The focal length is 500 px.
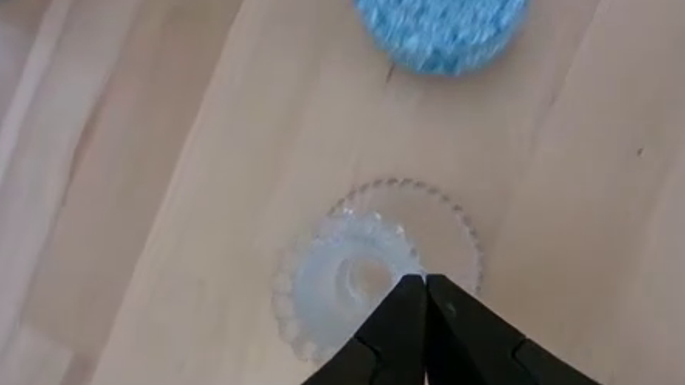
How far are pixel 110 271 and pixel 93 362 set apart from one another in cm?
4.2

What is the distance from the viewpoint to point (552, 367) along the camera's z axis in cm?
6.4

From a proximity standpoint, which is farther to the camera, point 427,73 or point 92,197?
point 92,197

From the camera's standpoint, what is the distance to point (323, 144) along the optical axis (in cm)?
21.2

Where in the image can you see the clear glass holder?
[378,274]

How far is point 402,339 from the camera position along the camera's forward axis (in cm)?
7.3

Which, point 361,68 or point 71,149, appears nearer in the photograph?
point 361,68

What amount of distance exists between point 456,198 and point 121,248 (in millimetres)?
151

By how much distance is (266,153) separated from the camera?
0.218 metres

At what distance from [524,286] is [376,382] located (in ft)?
0.479

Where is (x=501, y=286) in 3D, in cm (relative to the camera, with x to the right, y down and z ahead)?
(6.2, 3.7, 19.1)

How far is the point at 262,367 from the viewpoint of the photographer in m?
0.212

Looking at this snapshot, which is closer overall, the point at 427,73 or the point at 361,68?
the point at 427,73

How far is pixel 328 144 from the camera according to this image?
21.1 centimetres

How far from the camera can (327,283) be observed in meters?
0.208

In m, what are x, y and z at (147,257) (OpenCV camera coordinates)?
(-0.086, 0.029, 0.228)

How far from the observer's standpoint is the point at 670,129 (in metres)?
0.180

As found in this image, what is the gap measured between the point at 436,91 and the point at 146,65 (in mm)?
132
